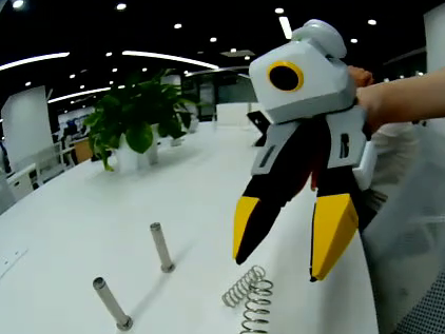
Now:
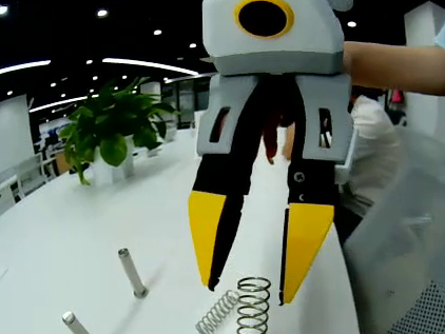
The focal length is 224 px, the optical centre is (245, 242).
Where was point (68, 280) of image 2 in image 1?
[93, 257]
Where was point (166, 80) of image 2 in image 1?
[186, 73]
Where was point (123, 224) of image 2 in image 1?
[149, 207]
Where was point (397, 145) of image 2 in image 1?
[415, 144]
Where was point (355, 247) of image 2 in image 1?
[372, 236]
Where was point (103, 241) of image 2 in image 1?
[129, 222]
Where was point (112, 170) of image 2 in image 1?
[137, 156]
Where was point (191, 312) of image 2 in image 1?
[218, 283]
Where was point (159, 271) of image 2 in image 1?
[186, 249]
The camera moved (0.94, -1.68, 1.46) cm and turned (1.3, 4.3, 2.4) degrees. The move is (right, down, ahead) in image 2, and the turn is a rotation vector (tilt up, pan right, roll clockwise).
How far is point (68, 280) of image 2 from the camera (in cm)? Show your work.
In image 1: (93, 257)
Lens distortion: too large to triangulate
Depth ≈ 23.7 cm
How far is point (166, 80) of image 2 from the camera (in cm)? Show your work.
In image 1: (186, 73)
Lens distortion: too large to triangulate
Depth ≈ 464.6 cm
